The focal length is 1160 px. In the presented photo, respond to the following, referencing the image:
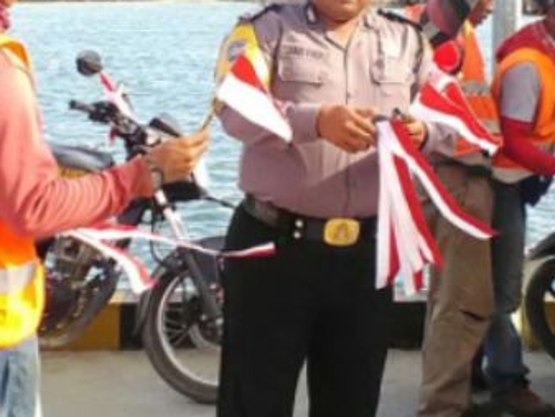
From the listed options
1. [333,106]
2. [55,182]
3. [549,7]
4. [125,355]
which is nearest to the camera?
[55,182]

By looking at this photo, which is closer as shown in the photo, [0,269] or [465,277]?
[0,269]

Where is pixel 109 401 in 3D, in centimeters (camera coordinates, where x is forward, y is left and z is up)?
(480, 70, -81)

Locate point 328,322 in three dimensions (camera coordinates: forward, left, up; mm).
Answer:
(3266, -144, -322)

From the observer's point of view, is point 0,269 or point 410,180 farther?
point 410,180

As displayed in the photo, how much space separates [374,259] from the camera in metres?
3.24

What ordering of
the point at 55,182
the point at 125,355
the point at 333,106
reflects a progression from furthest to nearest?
the point at 125,355, the point at 333,106, the point at 55,182

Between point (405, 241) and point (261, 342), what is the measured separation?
483 millimetres

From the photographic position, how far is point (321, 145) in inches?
120

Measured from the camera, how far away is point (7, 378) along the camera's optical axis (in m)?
2.52

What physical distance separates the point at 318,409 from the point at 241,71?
108cm

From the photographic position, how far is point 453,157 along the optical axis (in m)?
4.12

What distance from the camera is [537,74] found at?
4029 millimetres

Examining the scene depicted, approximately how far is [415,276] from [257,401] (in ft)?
1.83

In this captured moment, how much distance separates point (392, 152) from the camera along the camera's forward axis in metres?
3.02

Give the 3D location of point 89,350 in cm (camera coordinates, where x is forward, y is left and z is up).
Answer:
(545, 89, -67)

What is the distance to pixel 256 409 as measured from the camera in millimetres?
3200

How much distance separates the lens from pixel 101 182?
248cm

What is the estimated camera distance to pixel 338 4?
10.1 ft

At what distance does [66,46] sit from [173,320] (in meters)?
41.8

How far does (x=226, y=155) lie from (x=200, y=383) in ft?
31.7

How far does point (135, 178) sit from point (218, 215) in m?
7.86

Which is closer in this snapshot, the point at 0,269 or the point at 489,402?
the point at 0,269
